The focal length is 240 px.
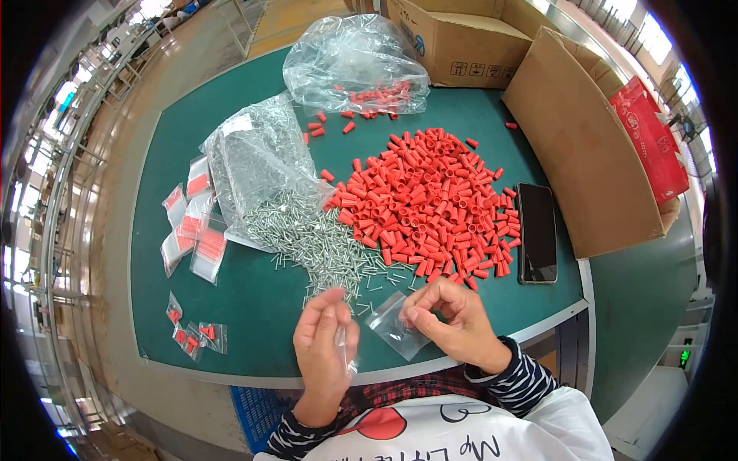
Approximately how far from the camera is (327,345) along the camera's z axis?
22.6cm

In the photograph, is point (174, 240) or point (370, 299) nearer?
point (370, 299)

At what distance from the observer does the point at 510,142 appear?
351 mm

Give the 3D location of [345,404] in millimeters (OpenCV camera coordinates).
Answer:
(-28, 286, 322)

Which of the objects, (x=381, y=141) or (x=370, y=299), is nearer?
(x=370, y=299)

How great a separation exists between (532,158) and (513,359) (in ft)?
1.15

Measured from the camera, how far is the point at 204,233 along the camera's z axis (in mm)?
353

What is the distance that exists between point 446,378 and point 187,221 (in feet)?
1.74

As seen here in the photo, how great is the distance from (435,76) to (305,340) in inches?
18.89

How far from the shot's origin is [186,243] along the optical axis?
0.35m

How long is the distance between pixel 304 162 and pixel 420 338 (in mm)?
288

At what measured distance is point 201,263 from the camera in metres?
0.34

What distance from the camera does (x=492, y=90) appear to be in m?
0.38

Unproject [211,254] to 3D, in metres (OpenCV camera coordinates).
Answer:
(-0.257, 0.034, 0.343)

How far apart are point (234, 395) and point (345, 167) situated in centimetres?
97.3

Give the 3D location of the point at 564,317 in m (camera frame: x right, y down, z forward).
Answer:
(0.338, 0.138, 0.267)

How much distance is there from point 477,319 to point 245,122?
1.369 feet

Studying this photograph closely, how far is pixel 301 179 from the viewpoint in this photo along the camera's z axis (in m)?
0.33

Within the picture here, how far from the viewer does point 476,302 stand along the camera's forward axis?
0.676 feet

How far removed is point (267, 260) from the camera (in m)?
0.34
